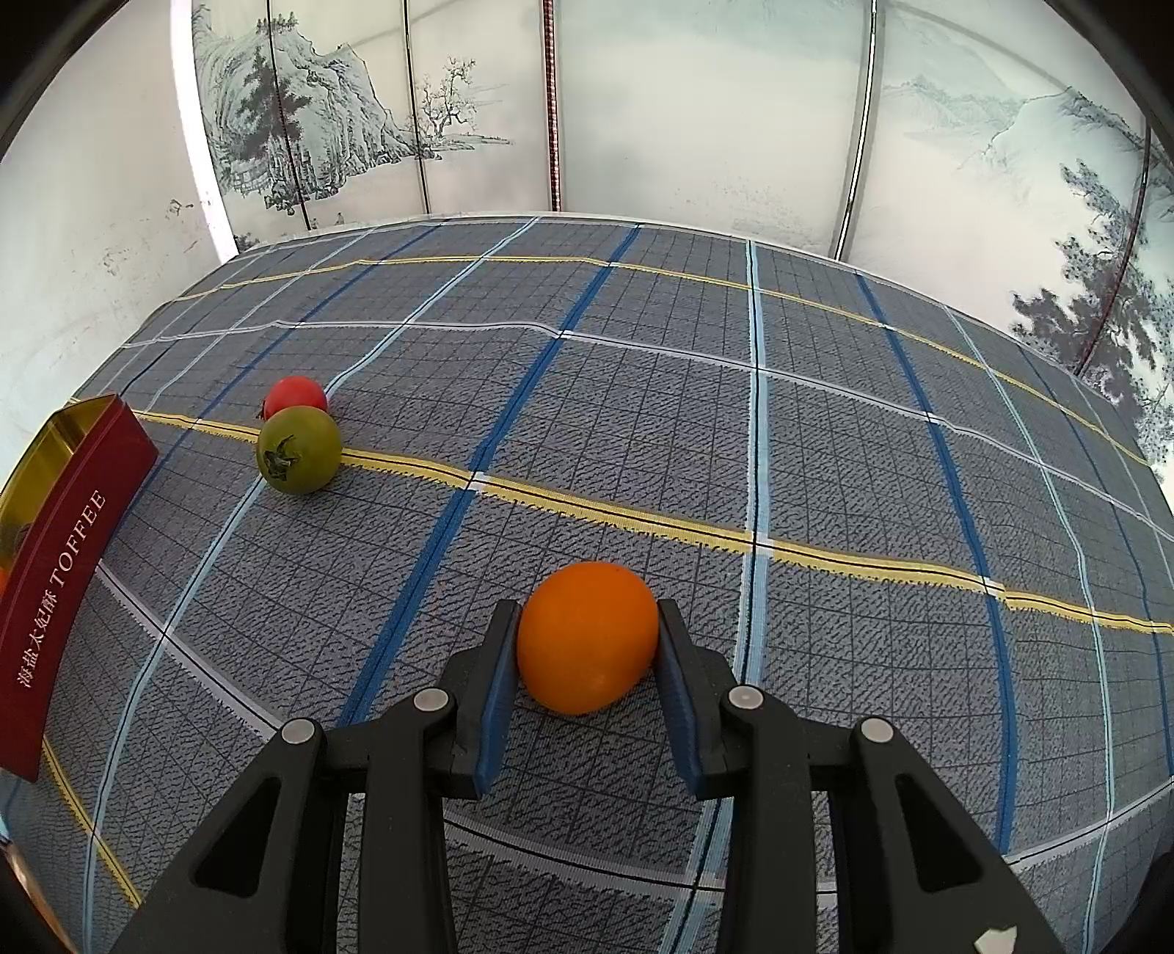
Q1. Suppose the green tomato at pixel (299,445) and the orange at pixel (588,627) swapped positions. From the camera's view, which side of the orange at pixel (588,627) would the green tomato at pixel (299,445) sit on, right or left?
A1. Right

Q2. In the camera image, which way does the gripper travel when it goes straight from the orange at pixel (588,627) over to the green tomato at pixel (299,445): right or left?
A2. Left

